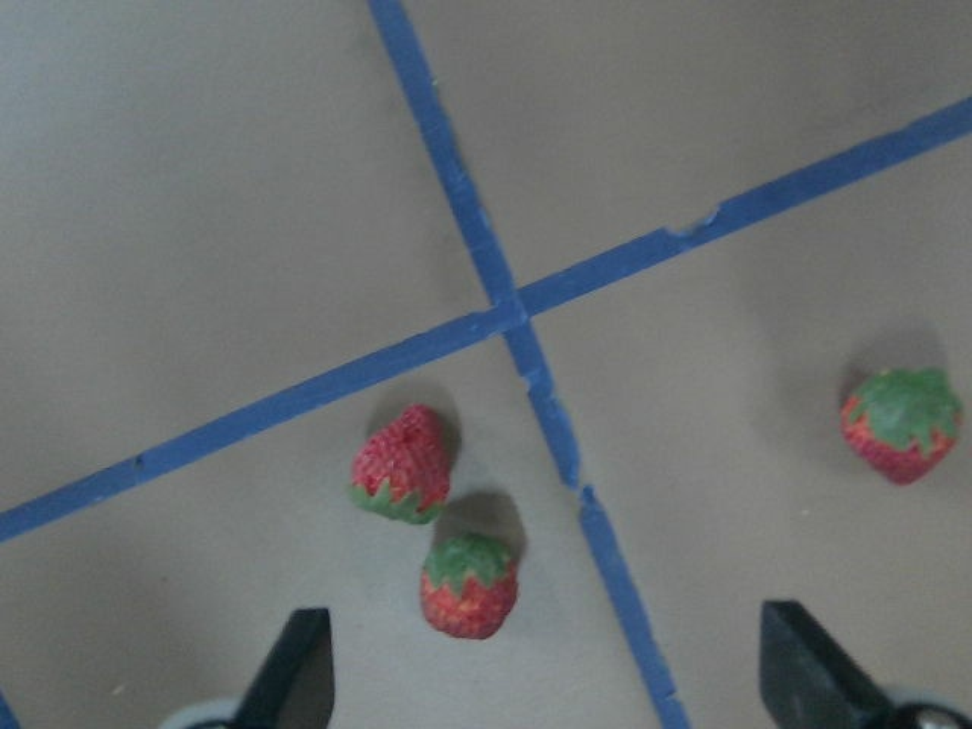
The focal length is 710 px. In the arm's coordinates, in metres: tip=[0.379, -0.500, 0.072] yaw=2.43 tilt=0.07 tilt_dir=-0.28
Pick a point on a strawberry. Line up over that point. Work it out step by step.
Strawberry: pixel (902, 416)
Going straight down, the gripper lands at: (542, 509)
Gap right in the image: about 0.101 m
Gap up in the image: about 0.037 m
Image right, in the arm's axes = (cos(yaw), sin(yaw)) = (cos(2.43), sin(2.43)) = (-0.757, 0.653)
Image up, in the arm's axes = (-sin(yaw), cos(yaw)) = (-0.653, -0.757)
Move = gap right * image right + gap up * image up = 0.101 * (-0.757, 0.653) + 0.037 * (-0.653, -0.757) = (-0.101, 0.038) m
Goal = tip + move = (0.379, -0.500) + (-0.101, 0.038) = (0.278, -0.462) m
Length of the move = sqrt((-0.101)^2 + 0.038^2) = 0.108 m
Lined up already (within 0.02 m)? 0.108 >= 0.02, so no
